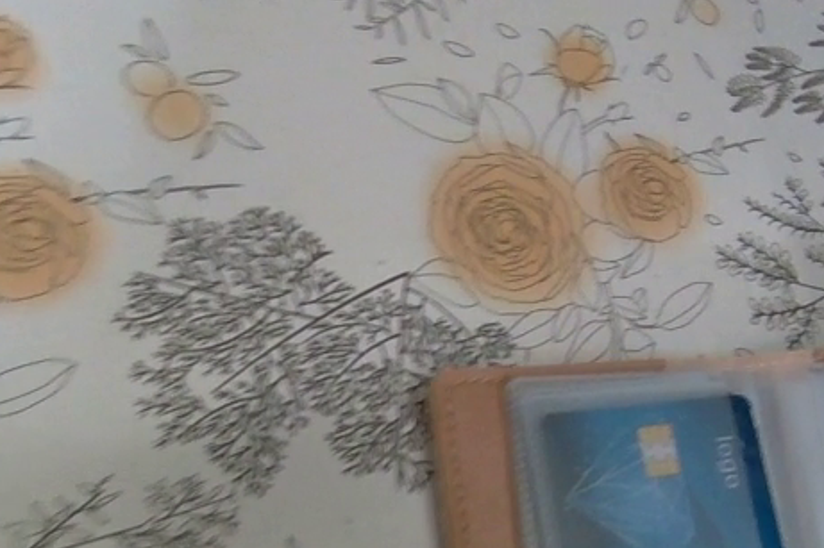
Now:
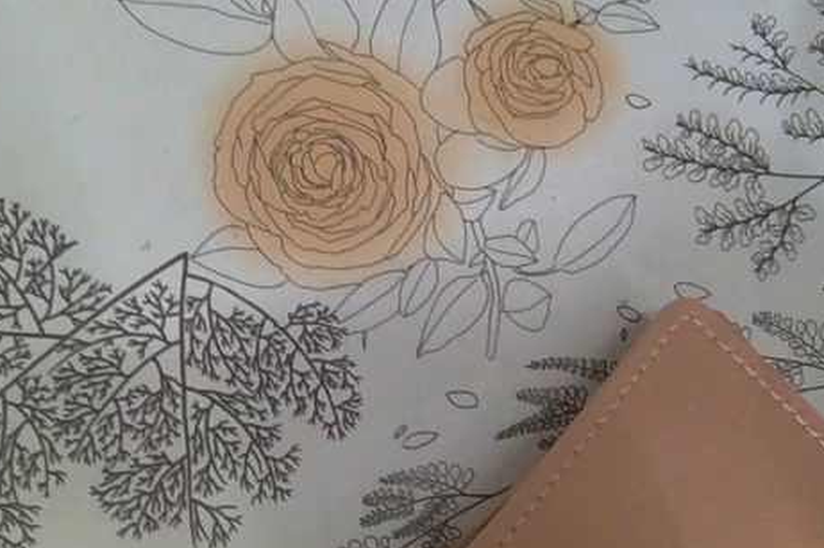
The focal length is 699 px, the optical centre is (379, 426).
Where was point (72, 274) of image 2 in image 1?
[326, 273]
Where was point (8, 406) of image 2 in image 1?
[271, 363]
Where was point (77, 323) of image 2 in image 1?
[327, 310]
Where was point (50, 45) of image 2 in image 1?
[324, 112]
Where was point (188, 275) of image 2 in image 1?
[409, 288]
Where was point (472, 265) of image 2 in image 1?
[602, 313]
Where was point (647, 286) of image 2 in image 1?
[718, 347]
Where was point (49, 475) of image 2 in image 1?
[297, 419]
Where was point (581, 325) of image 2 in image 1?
[674, 367]
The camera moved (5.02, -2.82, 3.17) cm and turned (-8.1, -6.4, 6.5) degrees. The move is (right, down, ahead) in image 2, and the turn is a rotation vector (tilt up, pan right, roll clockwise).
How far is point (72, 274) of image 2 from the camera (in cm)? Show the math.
Same point in image 1: (326, 273)
Lens distortion: small
Corrected for the turn = (326, 273) rotated by (8.1, 6.4, -6.5) degrees = (380, 169)
Parallax in x = 380 − 72 = 308 px
Pixels from centre = 380 − 379 = 1 px
Depth = (focal length × move right − pixels from centre × move ahead) ÷ parallax = (699 × 5.02 − 1 × 3.17) ÷ 308 = (3508.98 − 3.17) ÷ 308 = 3505.81 ÷ 308 = 11.4 cm
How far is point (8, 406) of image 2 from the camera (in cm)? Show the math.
Same point in image 1: (271, 363)
Lens distortion: small
Corrected for the turn = (271, 363) rotated by (8.1, 6.4, -6.5) degrees = (336, 271)
Parallax in x = 336 − 8 = 328 px
Pixels from centre = 336 − 379 = -43 px
Depth = (focal length × move right − pixels from centre × move ahead) ÷ parallax = (699 × 5.02 − (-43) × 3.17) ÷ 328 = (3508.98 − (-136.31)) ÷ 328 = 3645.29 ÷ 328 = 11.1 cm
